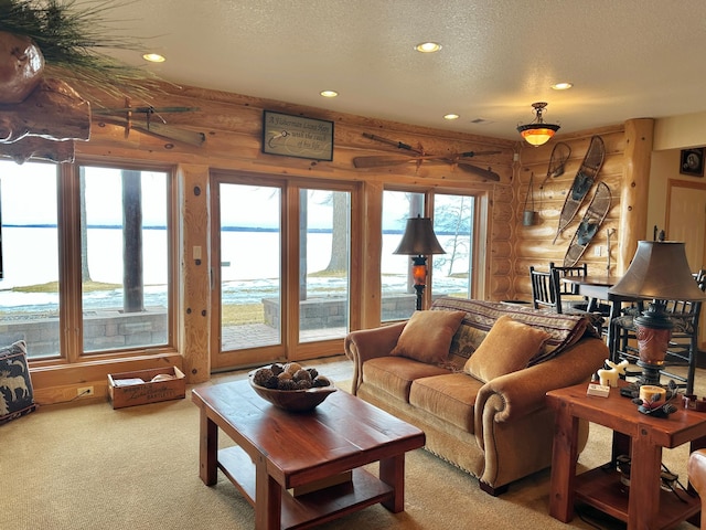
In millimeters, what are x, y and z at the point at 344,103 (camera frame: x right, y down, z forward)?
(-82, -1593, 4781)

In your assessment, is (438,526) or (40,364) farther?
(40,364)

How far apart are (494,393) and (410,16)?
2171mm

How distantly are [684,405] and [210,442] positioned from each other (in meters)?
2.35

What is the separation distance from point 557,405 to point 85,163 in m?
3.91

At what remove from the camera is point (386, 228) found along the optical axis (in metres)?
5.68

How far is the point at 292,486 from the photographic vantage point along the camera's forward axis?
6.02 feet

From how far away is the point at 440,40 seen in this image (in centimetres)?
318

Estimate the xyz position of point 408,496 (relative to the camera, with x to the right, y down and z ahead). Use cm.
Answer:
(29, 122, 256)

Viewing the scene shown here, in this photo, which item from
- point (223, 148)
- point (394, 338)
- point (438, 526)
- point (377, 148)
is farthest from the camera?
point (377, 148)

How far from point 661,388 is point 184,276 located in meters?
3.65

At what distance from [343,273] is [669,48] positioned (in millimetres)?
3484

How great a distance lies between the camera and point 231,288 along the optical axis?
480 cm

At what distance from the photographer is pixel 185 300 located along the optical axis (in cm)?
436

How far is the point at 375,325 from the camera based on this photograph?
5.54m

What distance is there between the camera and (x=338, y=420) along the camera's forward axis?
236 cm

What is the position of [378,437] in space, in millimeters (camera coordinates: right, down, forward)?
(116, 771, 2166)

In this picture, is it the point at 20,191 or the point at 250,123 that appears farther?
the point at 250,123

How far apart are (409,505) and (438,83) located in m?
3.23

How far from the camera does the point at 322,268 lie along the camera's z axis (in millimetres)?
5293

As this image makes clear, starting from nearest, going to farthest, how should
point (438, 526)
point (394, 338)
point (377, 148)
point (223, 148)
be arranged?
point (438, 526) → point (394, 338) → point (223, 148) → point (377, 148)

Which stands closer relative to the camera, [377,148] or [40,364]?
[40,364]

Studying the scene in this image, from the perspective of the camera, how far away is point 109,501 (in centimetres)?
246
